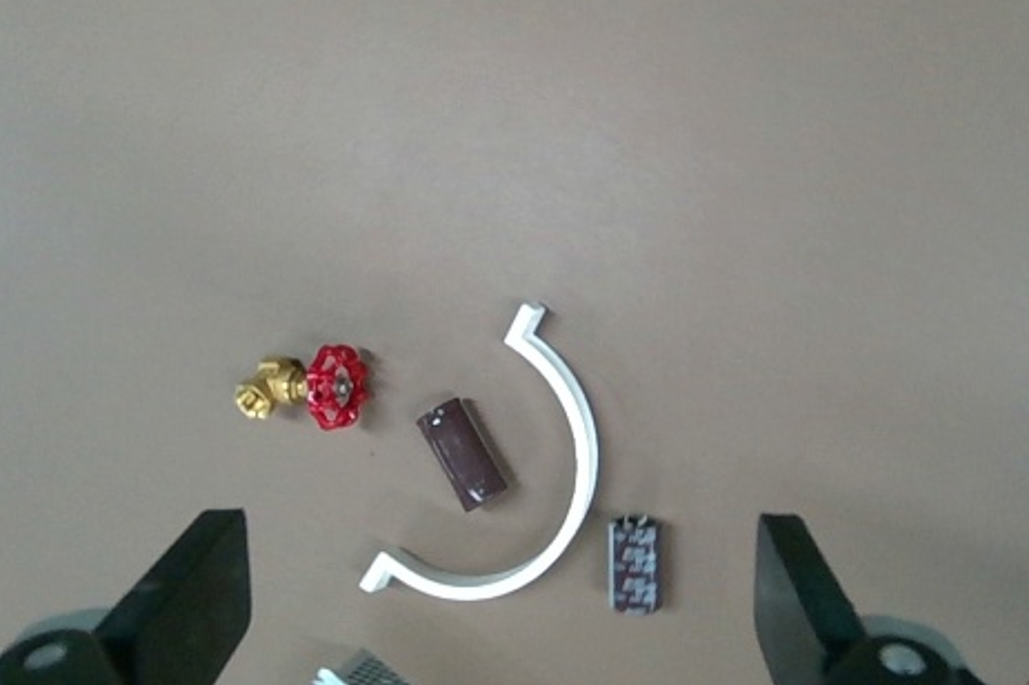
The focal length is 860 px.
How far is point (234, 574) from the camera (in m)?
0.146
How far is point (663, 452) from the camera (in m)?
0.496
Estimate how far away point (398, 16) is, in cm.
55.4
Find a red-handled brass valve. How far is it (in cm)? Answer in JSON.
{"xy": [312, 388], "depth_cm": 50.2}
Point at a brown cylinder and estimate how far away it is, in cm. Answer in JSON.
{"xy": [465, 454], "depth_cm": 50.1}
